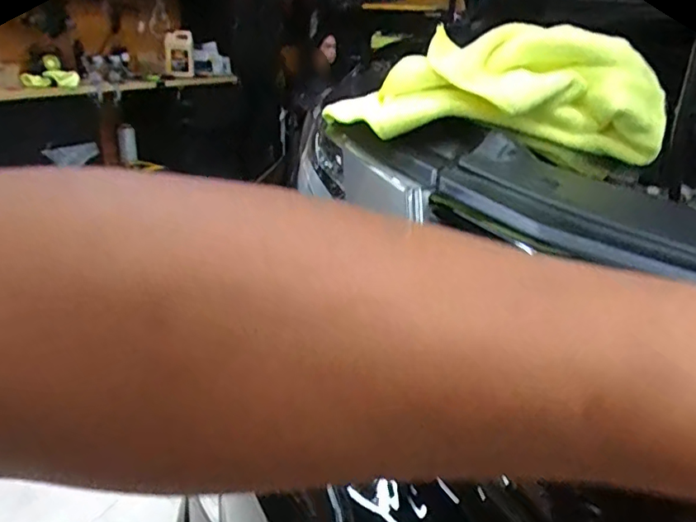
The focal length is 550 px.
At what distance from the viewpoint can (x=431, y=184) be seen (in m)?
0.361

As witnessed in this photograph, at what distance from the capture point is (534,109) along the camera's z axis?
15.31 inches

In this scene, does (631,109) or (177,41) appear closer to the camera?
(631,109)

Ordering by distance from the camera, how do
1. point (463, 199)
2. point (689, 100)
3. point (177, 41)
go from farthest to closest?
point (177, 41) → point (689, 100) → point (463, 199)

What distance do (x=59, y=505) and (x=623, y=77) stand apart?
4.749 feet

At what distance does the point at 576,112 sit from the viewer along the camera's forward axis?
413mm

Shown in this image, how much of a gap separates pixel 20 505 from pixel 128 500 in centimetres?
23.8

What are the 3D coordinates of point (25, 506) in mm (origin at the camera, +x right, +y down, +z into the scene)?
(-758, 577, 1288)

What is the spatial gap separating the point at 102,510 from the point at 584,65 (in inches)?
55.50

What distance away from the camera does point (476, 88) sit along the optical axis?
1.290 ft

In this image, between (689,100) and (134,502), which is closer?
(689,100)

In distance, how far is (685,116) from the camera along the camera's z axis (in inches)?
40.41

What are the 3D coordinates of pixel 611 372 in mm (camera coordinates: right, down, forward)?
(47, 20, 98)

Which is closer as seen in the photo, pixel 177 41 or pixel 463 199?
pixel 463 199

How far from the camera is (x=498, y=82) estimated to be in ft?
1.303

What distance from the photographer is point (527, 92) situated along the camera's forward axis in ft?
1.251

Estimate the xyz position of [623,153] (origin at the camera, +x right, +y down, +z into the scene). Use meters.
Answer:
(0.214, -0.083, 0.425)

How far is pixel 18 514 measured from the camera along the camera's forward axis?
128.3 cm

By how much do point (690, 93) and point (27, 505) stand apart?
1.664m

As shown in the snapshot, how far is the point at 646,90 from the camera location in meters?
0.402

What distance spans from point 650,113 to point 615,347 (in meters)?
0.369

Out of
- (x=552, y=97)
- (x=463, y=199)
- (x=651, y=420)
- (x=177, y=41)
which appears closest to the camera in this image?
(x=651, y=420)
